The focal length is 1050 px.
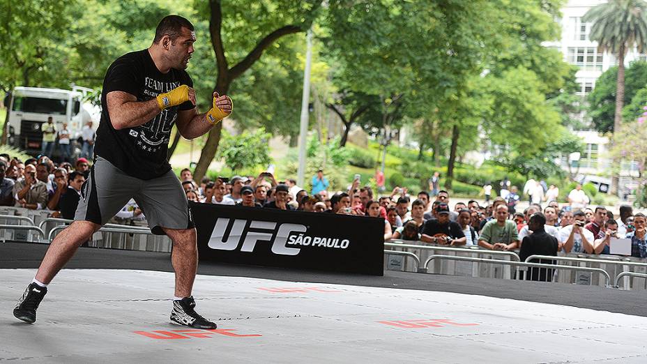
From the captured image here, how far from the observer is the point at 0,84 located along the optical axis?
3688 centimetres

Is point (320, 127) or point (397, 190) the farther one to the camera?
point (320, 127)

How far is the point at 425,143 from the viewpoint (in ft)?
232

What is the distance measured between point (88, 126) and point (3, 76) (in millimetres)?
8385

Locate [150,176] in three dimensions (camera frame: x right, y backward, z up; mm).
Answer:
(-1106, -6754, 34)

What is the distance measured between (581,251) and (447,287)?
4826mm

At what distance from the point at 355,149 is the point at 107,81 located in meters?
63.9

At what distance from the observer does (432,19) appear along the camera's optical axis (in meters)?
27.6

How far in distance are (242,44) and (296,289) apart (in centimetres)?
2068

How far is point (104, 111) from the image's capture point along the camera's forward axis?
6.66 m

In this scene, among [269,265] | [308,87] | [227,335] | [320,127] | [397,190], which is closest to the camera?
[227,335]

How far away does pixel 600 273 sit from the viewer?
45.0 ft

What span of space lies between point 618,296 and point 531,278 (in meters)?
2.29

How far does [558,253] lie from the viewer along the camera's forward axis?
50.0 ft

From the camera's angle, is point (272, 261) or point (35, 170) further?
point (35, 170)

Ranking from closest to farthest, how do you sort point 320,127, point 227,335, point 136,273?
point 227,335, point 136,273, point 320,127

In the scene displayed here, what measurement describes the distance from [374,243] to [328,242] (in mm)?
578

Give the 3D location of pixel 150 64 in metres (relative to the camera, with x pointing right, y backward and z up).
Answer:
(-1.12, -6.80, 0.76)

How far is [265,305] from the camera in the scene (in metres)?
8.73

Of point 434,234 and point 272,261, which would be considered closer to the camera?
point 272,261

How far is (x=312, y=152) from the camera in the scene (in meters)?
55.0

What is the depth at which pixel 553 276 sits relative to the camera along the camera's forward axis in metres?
14.2

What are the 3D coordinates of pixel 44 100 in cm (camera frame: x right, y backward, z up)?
(-1115, -4206, 327)
